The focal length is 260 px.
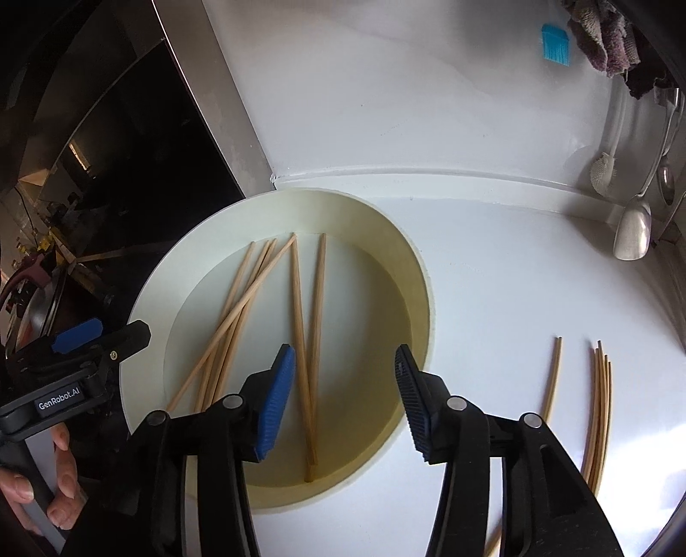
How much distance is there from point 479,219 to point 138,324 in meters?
0.358

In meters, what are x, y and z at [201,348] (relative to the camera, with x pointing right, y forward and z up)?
(-0.144, 0.237, -0.058)

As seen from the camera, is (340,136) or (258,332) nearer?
(258,332)

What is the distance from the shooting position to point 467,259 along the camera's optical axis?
264mm

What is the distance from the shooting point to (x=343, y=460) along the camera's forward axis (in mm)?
163

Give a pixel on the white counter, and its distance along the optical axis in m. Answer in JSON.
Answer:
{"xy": [493, 278], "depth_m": 0.245}

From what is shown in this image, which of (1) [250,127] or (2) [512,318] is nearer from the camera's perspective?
(2) [512,318]

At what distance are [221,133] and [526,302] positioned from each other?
370 millimetres

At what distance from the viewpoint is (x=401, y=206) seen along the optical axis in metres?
0.326

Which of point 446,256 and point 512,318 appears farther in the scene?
point 446,256

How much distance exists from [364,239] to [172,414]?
10.25 inches

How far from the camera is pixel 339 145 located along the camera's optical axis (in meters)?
0.297

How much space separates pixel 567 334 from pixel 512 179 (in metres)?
0.205

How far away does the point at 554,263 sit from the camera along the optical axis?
237 mm

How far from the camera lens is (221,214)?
0.263 metres

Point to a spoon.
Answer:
(632,231)

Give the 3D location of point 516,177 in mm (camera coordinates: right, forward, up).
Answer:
(228, 268, 150)

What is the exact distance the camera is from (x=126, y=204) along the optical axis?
0.317 meters

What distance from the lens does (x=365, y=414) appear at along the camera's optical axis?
180mm
